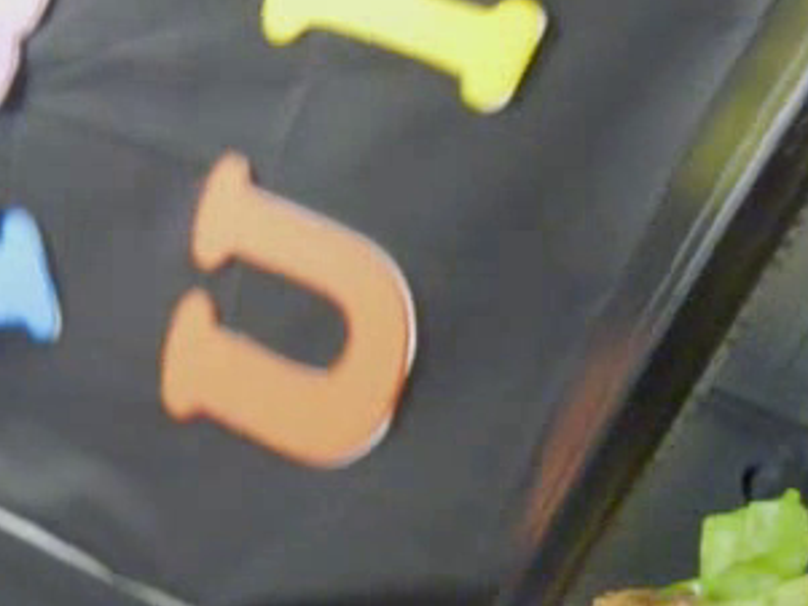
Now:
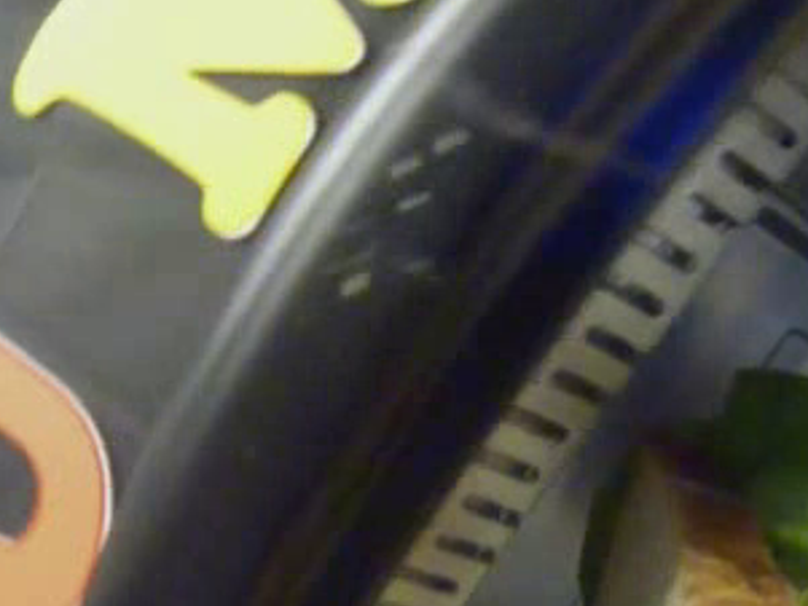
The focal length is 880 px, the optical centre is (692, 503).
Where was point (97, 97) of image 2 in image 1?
[346, 20]
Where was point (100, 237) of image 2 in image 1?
[374, 122]
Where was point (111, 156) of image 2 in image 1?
[370, 62]
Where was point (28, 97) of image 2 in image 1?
[279, 28]
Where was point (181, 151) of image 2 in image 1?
[433, 50]
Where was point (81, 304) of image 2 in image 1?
[367, 173]
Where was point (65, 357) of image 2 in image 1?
[360, 215]
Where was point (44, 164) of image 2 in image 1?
[308, 76]
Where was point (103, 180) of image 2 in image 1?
[366, 80]
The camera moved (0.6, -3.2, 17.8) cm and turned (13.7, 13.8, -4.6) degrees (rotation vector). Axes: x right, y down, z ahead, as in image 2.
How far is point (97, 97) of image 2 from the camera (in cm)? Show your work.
Same point in image 1: (346, 20)
Lens distortion: too large to triangulate
Estimated depth ≈ 47.5 cm
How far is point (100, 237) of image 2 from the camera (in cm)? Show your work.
Same point in image 1: (374, 122)
Lens distortion: too large to triangulate
Estimated depth ≈ 50.9 cm
